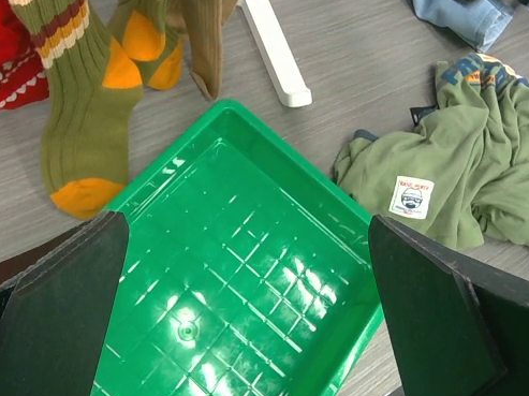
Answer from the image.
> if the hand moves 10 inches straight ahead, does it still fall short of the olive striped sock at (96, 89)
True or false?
false
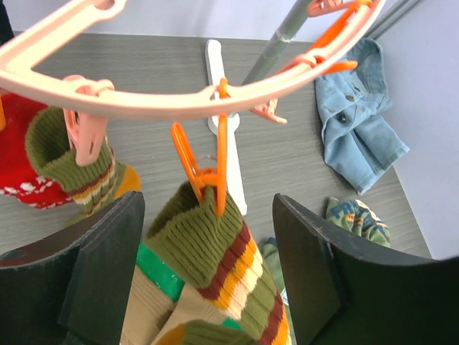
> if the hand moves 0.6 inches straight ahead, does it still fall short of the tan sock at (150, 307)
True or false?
true
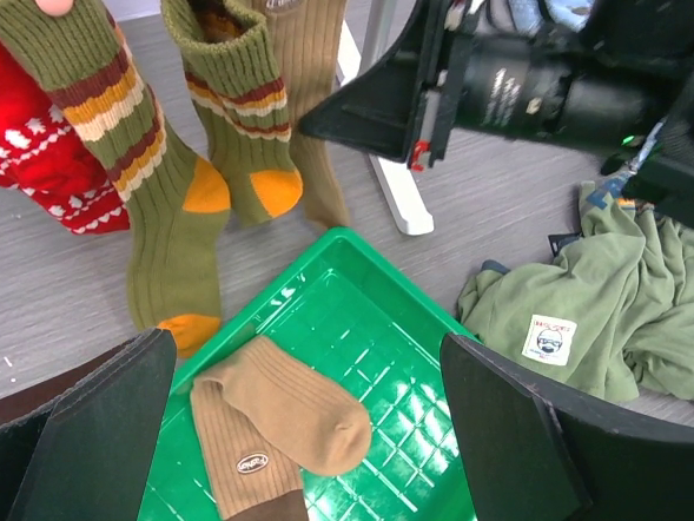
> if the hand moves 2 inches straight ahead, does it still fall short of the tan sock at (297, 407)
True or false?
true
